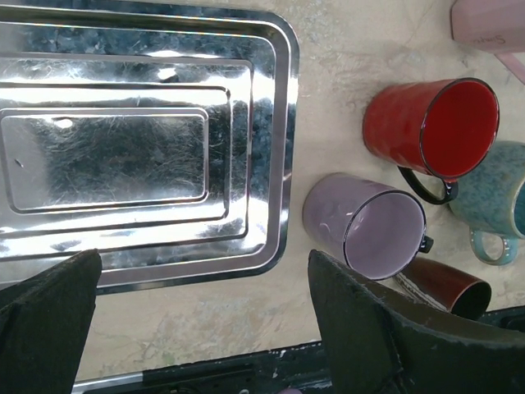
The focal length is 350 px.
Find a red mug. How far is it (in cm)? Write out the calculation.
Position in the image: (413, 112)
Edges: (383, 90), (481, 160)
Size in the image = √((481 − 383)² + (160 − 90)²) = 120 px
True size ≈ 11.2 cm
Distance from the camera = focal length × true size ÷ size in the image = 350 × 11.2 ÷ 120 = 32.7 cm
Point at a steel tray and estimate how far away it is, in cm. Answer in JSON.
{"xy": [83, 119], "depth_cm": 30.0}
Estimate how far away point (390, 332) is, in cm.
7.8
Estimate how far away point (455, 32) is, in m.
0.36
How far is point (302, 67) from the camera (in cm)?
34.1
